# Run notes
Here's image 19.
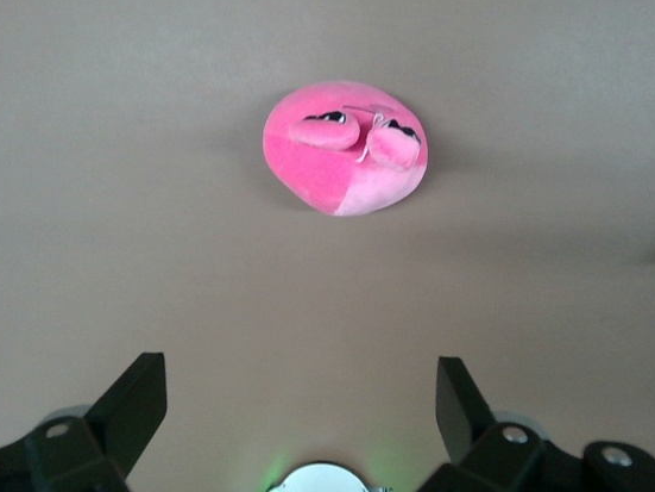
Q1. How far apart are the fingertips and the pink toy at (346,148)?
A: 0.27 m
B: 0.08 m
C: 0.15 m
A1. A: 0.27 m

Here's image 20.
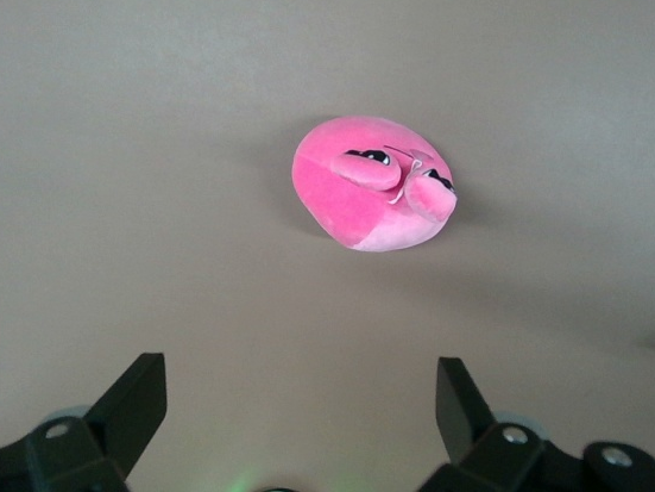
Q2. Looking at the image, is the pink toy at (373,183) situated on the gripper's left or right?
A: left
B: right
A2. B: right

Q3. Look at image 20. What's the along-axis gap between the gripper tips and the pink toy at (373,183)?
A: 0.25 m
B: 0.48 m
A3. A: 0.25 m

